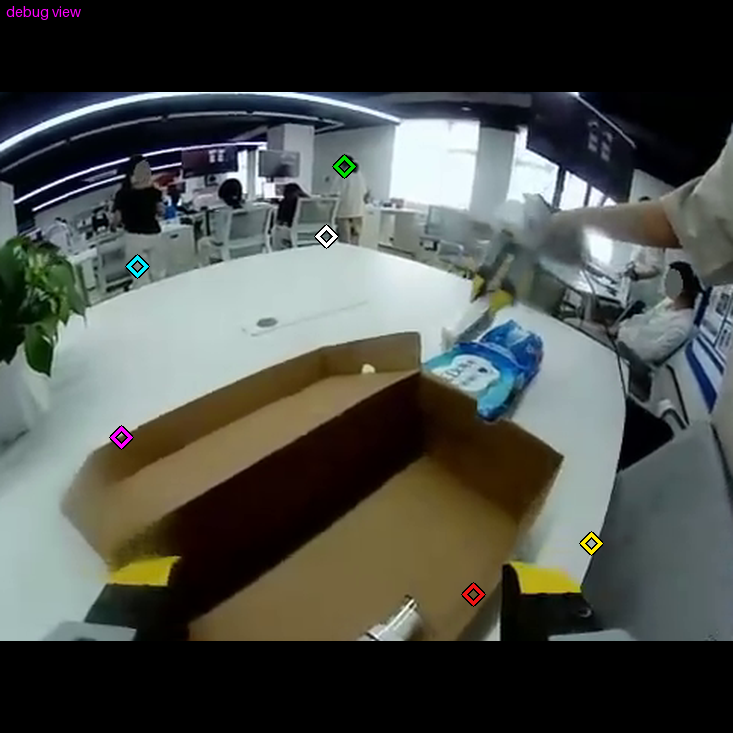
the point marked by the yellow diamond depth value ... 9 in.
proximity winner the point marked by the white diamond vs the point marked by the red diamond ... The point marked by the red diamond.
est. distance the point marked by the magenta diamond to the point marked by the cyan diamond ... 104 in.
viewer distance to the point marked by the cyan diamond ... 82 in.
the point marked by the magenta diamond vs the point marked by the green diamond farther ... The point marked by the green diamond.
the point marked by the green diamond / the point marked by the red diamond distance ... 147 in.
